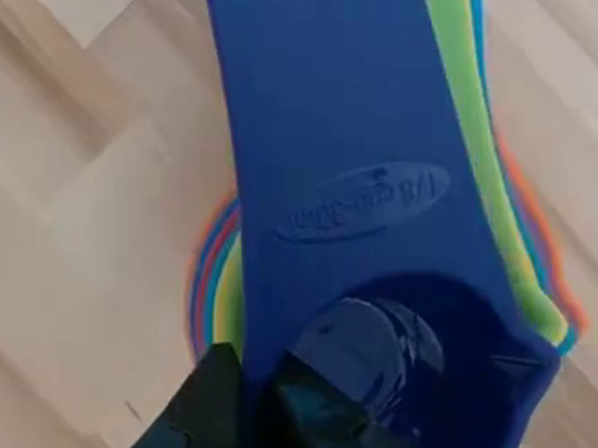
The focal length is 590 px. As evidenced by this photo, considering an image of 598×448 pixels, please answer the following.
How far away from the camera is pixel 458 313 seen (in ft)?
0.391

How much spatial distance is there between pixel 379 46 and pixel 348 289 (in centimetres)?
4.4

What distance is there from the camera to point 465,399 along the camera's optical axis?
12.2 centimetres

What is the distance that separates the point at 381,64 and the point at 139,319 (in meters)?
0.117

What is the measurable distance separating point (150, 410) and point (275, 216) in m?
0.117

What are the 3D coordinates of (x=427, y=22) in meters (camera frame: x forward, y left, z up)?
(0.117, -0.022, 0.036)

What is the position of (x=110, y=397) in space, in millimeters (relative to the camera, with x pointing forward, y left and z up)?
(191, 64, -59)

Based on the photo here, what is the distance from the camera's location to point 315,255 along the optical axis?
10.7 centimetres

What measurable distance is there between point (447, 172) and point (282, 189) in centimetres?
3.1

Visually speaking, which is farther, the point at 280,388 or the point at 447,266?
the point at 447,266

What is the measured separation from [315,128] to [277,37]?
0.018 meters

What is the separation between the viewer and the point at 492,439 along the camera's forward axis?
12.1 cm

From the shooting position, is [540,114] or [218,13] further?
[540,114]

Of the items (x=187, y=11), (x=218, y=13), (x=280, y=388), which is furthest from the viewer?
(x=187, y=11)

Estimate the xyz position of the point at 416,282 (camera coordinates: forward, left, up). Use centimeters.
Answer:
(11.4, -2.1, -1.1)

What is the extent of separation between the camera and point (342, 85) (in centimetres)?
11.1

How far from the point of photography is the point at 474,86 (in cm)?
12.0

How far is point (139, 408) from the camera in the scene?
19.2 centimetres

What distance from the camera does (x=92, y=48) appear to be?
179 millimetres

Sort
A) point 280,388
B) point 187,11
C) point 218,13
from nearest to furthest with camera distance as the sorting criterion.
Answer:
point 280,388, point 218,13, point 187,11

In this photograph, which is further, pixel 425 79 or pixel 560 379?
pixel 560 379

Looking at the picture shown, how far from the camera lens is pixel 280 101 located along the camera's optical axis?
0.108 m

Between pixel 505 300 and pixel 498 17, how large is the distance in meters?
0.100
